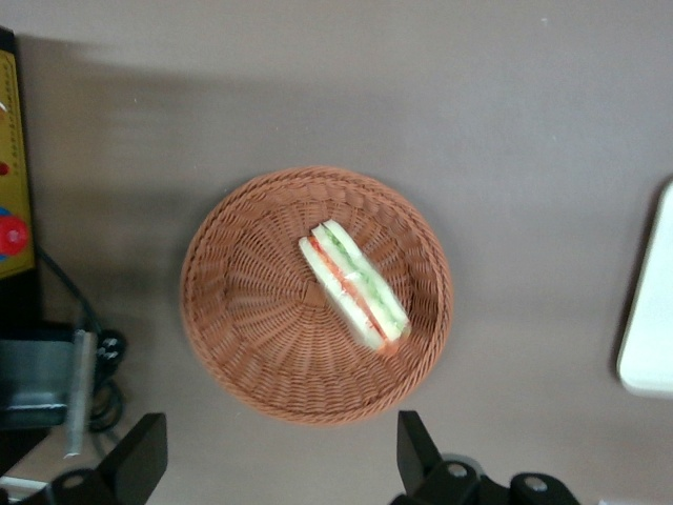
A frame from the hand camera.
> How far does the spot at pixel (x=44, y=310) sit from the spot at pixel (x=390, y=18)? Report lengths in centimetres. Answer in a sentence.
From the spot at pixel (x=390, y=18) to the spot at pixel (x=44, y=310) it is 52.8 cm.
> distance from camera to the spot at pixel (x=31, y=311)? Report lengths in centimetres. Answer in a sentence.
The scene depth at the spot at pixel (x=31, y=311) is 47.9 cm.
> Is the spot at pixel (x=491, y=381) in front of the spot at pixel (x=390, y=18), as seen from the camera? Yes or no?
no
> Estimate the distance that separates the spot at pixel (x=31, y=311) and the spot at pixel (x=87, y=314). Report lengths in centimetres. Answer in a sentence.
Between the spot at pixel (x=31, y=311) and the spot at pixel (x=87, y=314), the distance is 5.9 cm.
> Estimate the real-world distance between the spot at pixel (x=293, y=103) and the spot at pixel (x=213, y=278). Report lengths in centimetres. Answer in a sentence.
Measured in 3D, the distance from the spot at pixel (x=293, y=103) to the spot at pixel (x=213, y=278) is 21.3 cm.
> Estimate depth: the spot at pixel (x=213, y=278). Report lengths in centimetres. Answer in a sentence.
The spot at pixel (x=213, y=278) appears at a camera distance of 46.0 cm.
